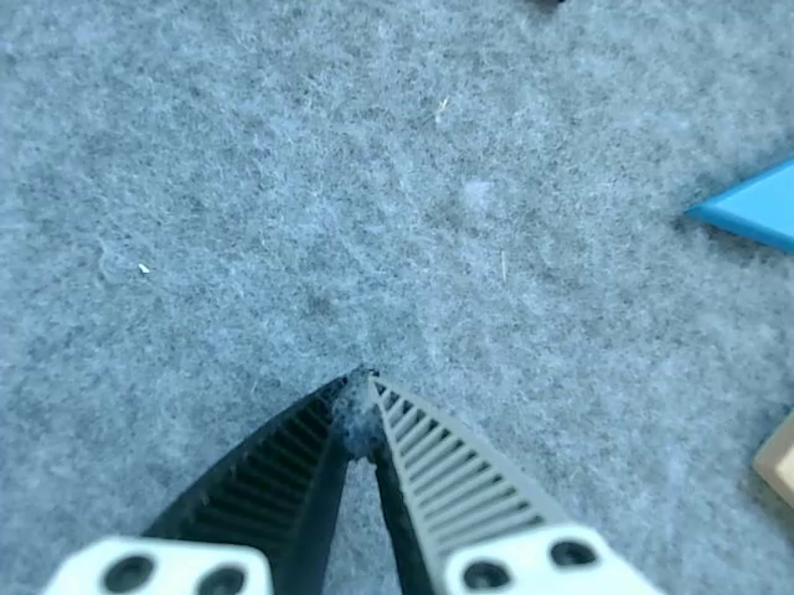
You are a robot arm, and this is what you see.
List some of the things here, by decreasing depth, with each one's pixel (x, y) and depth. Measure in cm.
1. blue triangular block: [761, 208]; 13.2 cm
2. light wooden block: [774, 461]; 13.1 cm
3. small black object: [567, 553]; 7.4 cm
4. small black object: [129, 573]; 7.0 cm

